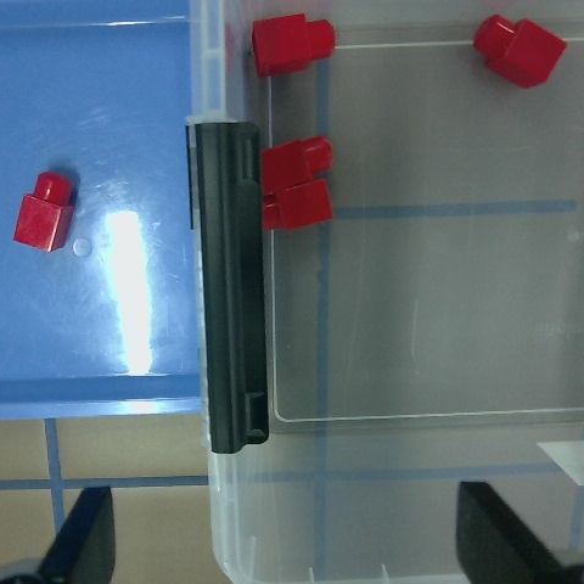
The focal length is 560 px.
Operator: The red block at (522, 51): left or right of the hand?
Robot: Right.
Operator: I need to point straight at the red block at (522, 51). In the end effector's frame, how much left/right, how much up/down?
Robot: 7.1 inches to the right; 7.7 inches up.
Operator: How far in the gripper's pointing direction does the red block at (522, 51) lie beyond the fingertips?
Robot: ~9.8 inches.
